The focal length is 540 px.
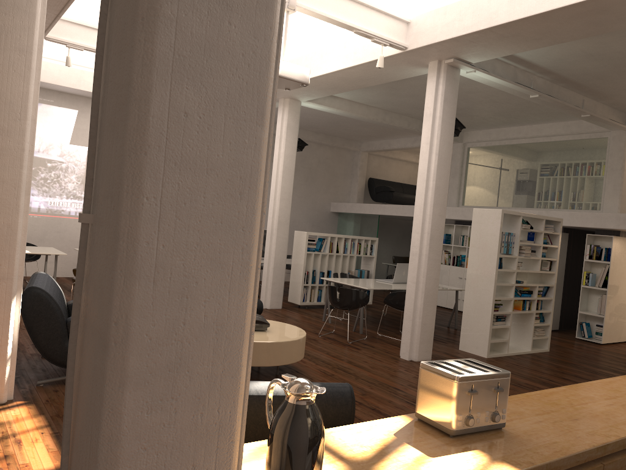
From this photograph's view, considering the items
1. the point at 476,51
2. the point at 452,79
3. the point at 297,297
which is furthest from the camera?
the point at 297,297

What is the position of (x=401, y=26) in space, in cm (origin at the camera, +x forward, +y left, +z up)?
(851, -139, 327)

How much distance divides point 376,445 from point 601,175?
1296 cm

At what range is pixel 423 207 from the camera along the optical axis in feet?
29.5

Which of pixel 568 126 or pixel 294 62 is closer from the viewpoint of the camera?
pixel 294 62

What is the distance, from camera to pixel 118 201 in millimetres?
1397

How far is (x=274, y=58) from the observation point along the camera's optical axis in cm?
161

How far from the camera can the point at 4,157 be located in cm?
533

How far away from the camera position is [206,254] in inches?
58.7

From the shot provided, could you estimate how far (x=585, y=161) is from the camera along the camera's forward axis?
44.4 feet

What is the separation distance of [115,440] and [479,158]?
16.0 meters

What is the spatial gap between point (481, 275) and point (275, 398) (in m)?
7.59

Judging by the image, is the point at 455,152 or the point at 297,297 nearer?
the point at 297,297

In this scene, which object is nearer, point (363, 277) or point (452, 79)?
point (452, 79)

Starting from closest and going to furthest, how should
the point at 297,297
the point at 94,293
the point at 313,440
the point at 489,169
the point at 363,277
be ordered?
the point at 94,293, the point at 313,440, the point at 297,297, the point at 363,277, the point at 489,169

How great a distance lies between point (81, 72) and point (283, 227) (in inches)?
264

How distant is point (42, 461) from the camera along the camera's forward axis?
436cm

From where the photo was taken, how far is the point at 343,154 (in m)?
20.3

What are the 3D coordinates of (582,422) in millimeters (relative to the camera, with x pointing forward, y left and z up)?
(2975, -1481, -1028)

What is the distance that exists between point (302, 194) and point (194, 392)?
58.9 feet

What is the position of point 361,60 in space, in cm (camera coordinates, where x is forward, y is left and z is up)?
(947, -85, 305)

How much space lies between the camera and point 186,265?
146 cm

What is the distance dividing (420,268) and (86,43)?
295 inches
